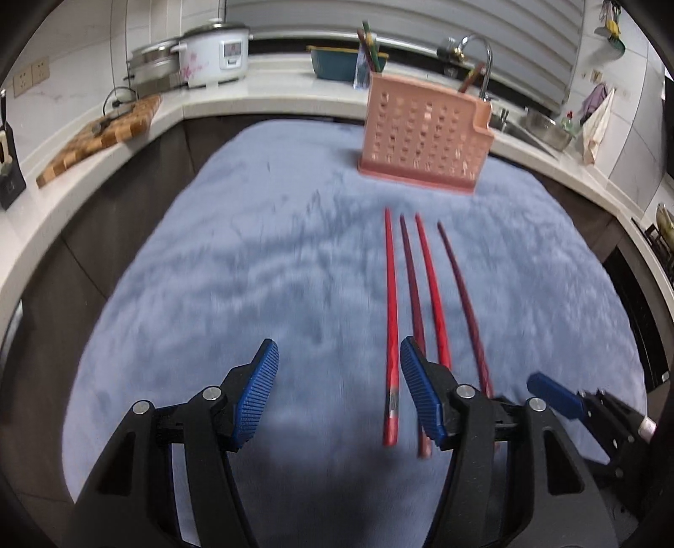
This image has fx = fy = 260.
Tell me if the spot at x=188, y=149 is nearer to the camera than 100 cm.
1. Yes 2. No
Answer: 1. Yes
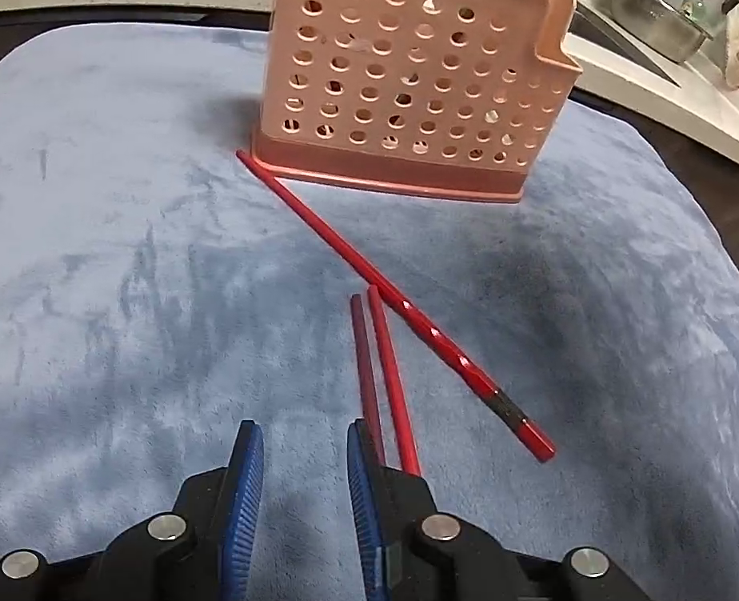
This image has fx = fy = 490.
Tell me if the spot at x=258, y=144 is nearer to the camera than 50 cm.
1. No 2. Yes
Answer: 2. Yes
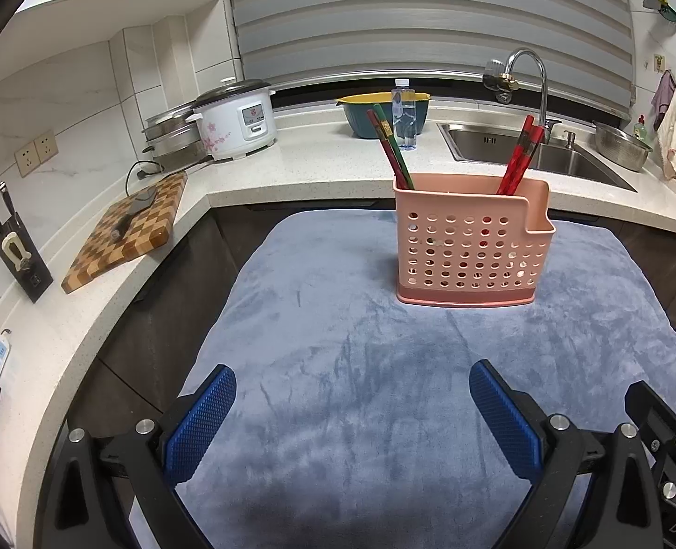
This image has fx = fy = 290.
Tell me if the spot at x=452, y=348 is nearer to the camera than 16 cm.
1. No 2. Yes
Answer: 1. No
